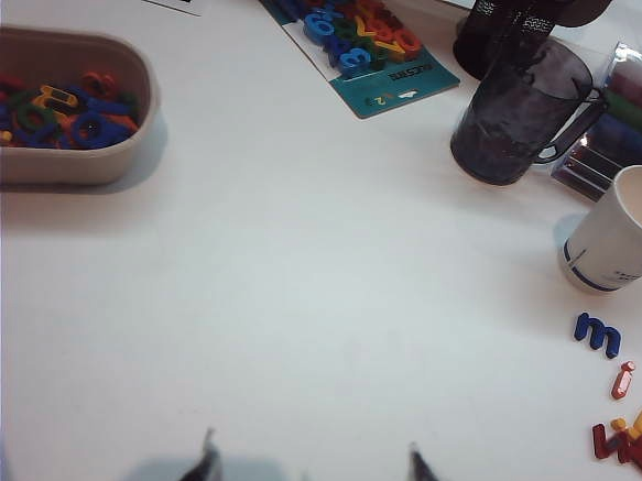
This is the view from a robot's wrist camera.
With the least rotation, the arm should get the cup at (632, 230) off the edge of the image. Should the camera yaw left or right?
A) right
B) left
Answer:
B) left
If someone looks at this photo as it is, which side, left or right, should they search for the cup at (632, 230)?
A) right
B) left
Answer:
A) right
